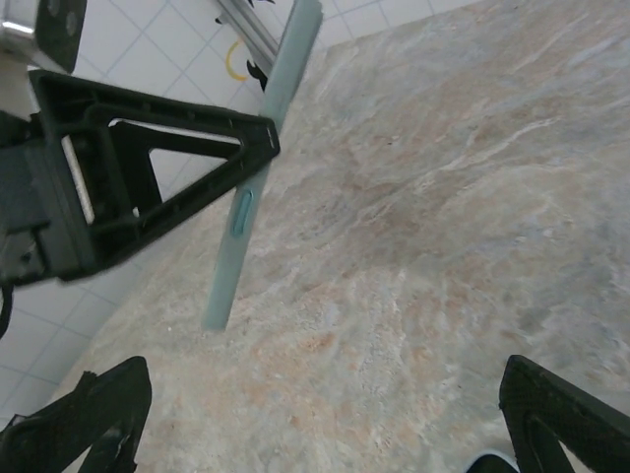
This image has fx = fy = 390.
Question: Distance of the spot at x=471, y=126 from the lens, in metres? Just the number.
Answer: 0.340

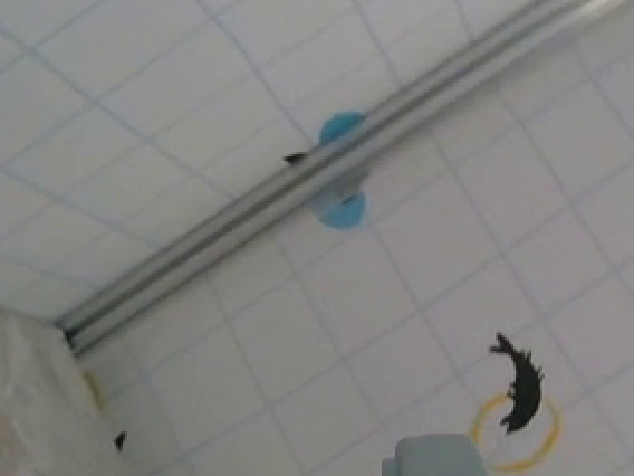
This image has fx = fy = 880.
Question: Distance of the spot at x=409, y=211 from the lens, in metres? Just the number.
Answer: 0.797

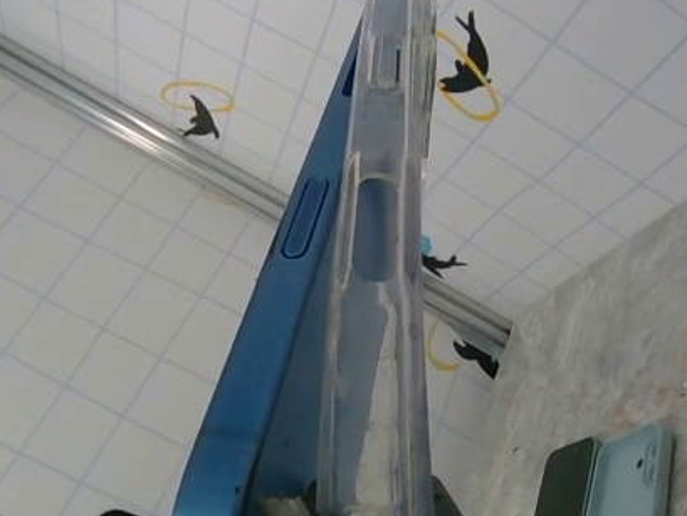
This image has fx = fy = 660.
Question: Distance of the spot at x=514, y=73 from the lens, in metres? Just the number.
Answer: 0.590

